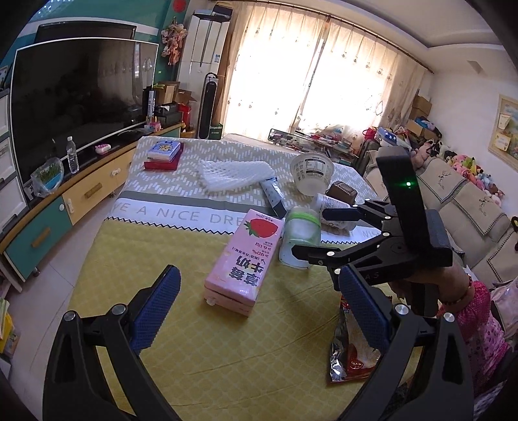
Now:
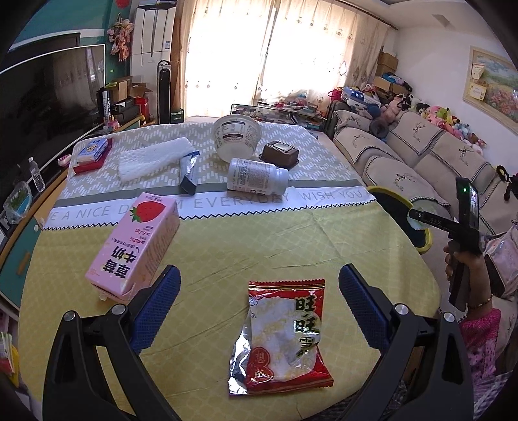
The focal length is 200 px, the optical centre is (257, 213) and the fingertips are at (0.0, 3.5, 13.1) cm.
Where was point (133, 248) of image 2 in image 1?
[258, 260]
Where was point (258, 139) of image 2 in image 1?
[330, 178]
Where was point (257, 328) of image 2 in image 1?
[350, 330]
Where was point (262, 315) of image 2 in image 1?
[351, 321]
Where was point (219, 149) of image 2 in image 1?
[301, 181]
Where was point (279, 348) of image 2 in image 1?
[361, 345]
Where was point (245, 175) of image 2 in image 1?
[328, 210]
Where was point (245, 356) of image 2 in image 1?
[341, 351]
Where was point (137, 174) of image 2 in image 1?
[223, 187]
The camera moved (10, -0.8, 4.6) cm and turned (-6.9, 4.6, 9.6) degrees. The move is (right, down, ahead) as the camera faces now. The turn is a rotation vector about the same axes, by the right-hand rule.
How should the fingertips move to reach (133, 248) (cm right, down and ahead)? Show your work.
In image 1: (258, 260)
Lens distortion: too large to triangulate
Estimated depth ~ 14.9 cm
Right of the camera ~ -10.9 cm
Down from the camera ~ 3.1 cm
From the fingertips = (right, down, depth) - fingertips = (-10.9, 3.1, 14.9) - (0.0, 3.5, 13.1) = (-10.9, -0.4, 1.8) cm
Between the fingers? no
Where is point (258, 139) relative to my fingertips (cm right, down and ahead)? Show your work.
In image 1: (330, 178)
Lens distortion: too large to triangulate
Estimated depth ~ 33.8 cm
Right of the camera ~ 0.2 cm
Down from the camera ~ -13.1 cm
From the fingertips = (right, down, depth) - fingertips = (0.2, -13.1, 33.8) - (0.0, 3.5, 13.1) = (0.2, -16.6, 20.7) cm
Between the fingers? no
